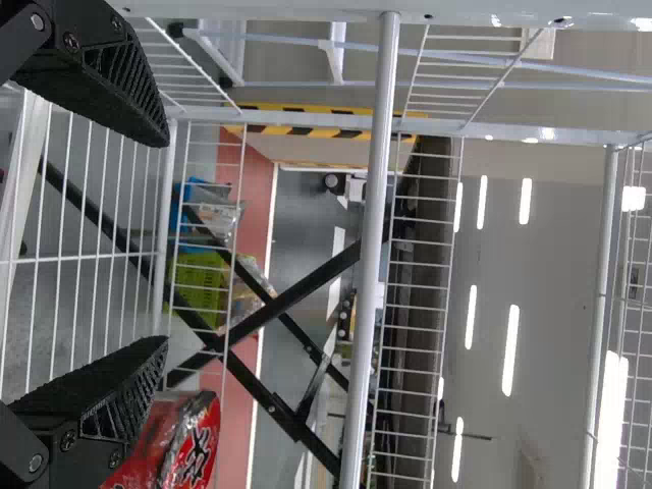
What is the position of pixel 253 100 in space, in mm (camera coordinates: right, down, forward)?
(-286, -556, 1583)

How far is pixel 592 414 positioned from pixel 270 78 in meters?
1.480

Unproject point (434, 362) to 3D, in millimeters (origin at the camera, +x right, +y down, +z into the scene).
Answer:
(132, 147, 484)

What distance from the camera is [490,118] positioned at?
1434 millimetres

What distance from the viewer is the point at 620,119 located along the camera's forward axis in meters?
1.369

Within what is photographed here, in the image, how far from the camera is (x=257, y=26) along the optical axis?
5.140 feet

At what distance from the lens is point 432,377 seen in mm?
489

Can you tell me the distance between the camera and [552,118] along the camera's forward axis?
1.403 m

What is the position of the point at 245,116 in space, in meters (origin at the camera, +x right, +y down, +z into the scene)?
(-0.102, -0.157, 0.506)

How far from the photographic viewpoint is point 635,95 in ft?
4.477

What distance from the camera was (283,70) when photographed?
155.4cm

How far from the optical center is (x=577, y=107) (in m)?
1.390

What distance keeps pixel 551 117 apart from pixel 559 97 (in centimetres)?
7.6

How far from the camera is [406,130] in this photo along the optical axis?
0.488 m
